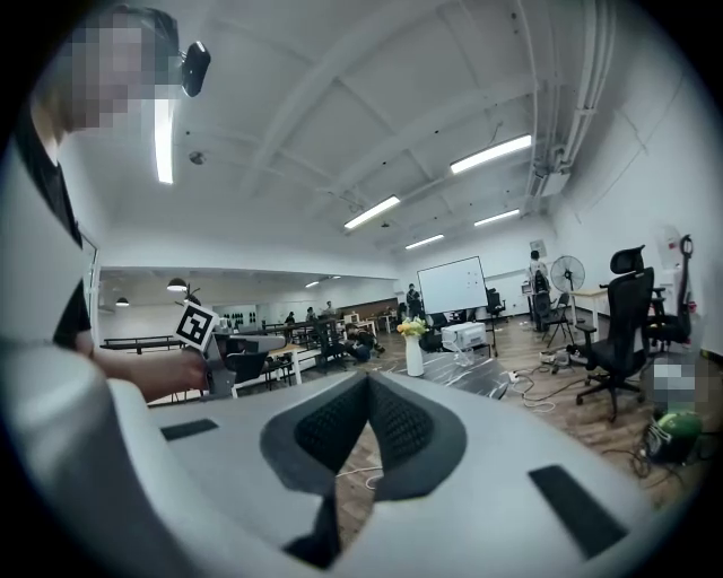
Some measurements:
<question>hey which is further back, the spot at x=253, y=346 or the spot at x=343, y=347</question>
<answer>The spot at x=343, y=347.</answer>
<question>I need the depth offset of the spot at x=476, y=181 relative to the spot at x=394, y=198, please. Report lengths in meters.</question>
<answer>0.49m.</answer>
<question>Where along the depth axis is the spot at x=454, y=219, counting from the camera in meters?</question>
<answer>4.59m.</answer>
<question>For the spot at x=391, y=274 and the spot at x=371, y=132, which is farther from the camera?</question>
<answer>The spot at x=391, y=274.</answer>
